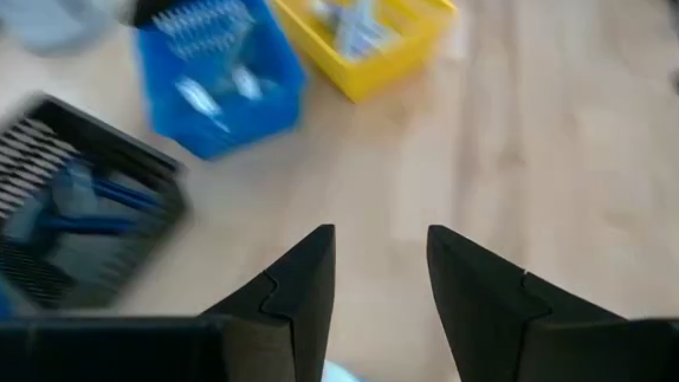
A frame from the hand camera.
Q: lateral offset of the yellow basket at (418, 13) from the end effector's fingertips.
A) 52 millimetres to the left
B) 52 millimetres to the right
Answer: B
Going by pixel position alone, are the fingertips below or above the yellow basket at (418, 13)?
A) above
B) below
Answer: B
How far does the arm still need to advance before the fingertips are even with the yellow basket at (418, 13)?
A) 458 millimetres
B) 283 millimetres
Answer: B
